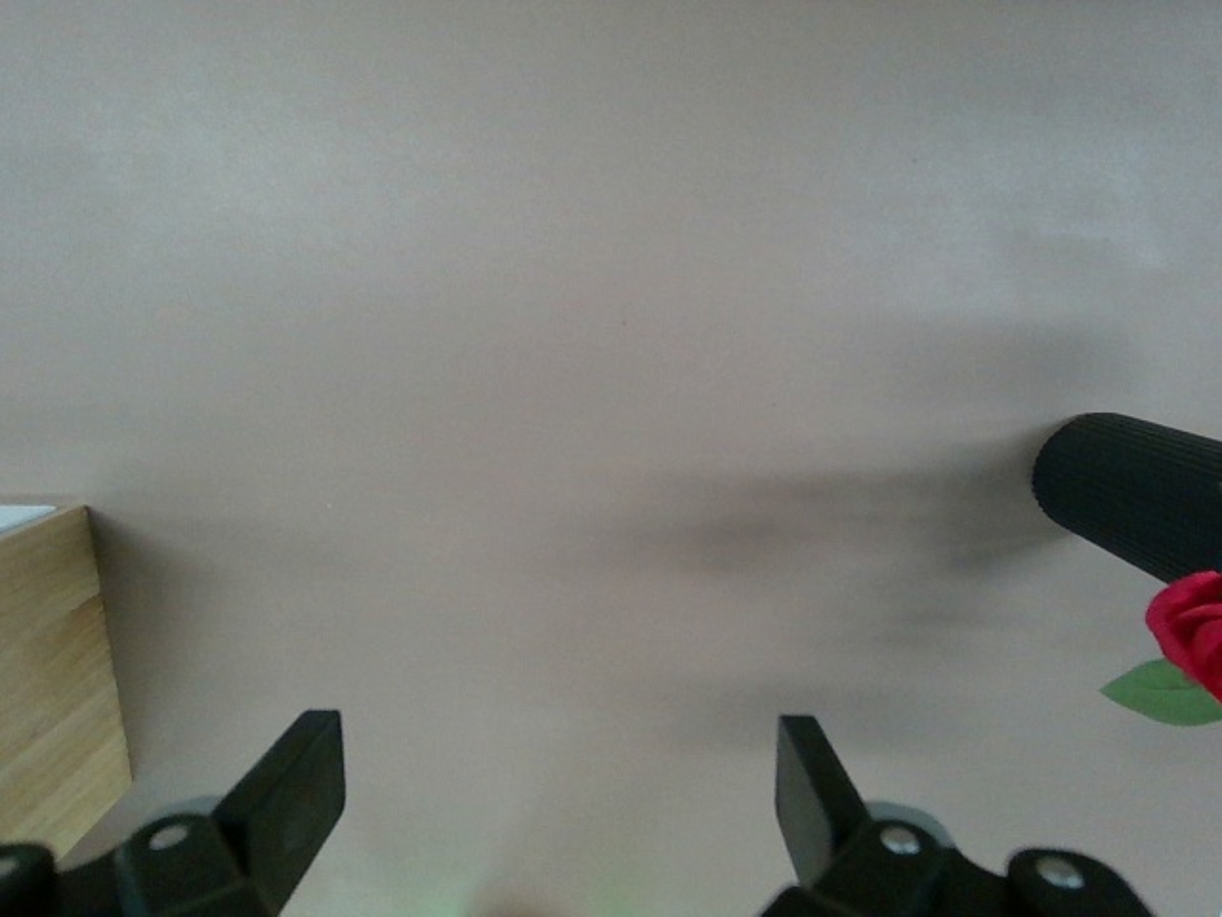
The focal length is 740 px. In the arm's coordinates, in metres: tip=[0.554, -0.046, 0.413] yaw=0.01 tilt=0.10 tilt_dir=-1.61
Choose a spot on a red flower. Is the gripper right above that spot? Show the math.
Red flower: pixel (1186, 612)
Going straight down, the gripper lands at: (598, 426)
Offset right in the image ≈ 0.201 m
Offset up in the image ≈ -0.010 m
Image right, in the arm's axes = (cos(yaw), sin(yaw)) = (cos(0.01), sin(0.01)) = (1.000, 0.010)
Image up, in the arm's axes = (-sin(yaw), cos(yaw)) = (-0.010, 1.000)
Move = offset right × image right + offset up × image up = 0.201 × (1.000, 0.010) + (-0.010) × (-0.010, 1.000) = (0.201, -0.008) m
New position = tip + move = (0.554, -0.046) + (0.201, -0.008) = (0.755, -0.054) m
Length of the move = √(0.201² + (-0.008)²) = 0.201 m
Lined up (within 0.02 m)? 0.201 ≥ 0.02, so no
